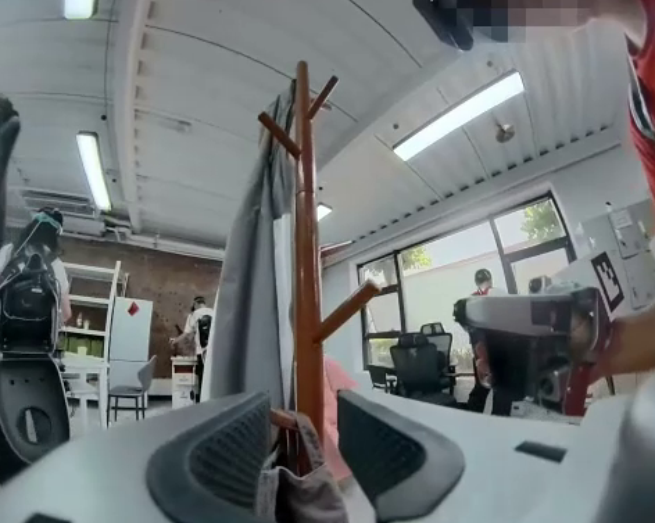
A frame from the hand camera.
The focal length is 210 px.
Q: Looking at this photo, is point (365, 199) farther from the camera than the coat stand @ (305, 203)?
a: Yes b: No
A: a: Yes
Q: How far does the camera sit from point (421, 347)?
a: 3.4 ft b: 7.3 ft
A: b: 7.3 ft
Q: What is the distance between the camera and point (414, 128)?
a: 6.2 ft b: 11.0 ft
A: a: 6.2 ft
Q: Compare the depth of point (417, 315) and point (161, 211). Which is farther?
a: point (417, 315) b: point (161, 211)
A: a: point (417, 315)
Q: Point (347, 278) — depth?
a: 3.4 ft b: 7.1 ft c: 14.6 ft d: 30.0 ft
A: c: 14.6 ft
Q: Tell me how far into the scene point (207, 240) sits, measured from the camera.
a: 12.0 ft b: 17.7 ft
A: a: 12.0 ft
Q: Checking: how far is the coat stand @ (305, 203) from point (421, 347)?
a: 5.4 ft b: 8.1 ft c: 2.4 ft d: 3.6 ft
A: b: 8.1 ft
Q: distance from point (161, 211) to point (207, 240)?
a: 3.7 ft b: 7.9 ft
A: a: 3.7 ft
